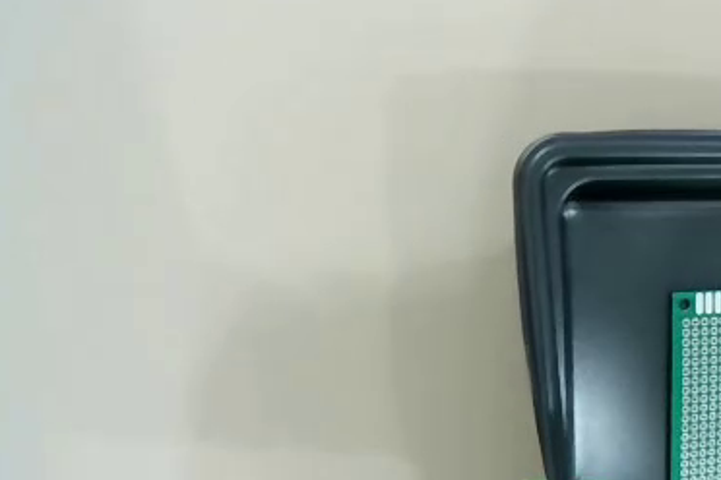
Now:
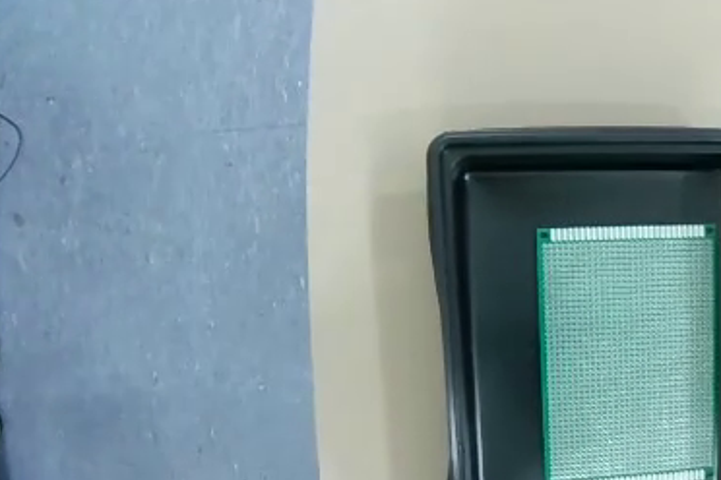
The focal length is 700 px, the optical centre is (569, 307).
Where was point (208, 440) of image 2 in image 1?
hidden
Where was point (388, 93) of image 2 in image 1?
[9, 127]
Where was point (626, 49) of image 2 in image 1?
[314, 12]
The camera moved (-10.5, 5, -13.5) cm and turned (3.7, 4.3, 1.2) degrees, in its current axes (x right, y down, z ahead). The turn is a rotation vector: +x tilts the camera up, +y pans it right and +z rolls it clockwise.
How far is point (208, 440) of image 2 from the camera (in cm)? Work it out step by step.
Match in image 1: hidden, so can't triangulate
Depth by eye: about 113.5 cm
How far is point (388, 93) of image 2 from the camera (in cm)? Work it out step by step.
Match in image 1: (9, 127)
Lens distortion: too large to triangulate
Depth by eye: about 28.3 cm
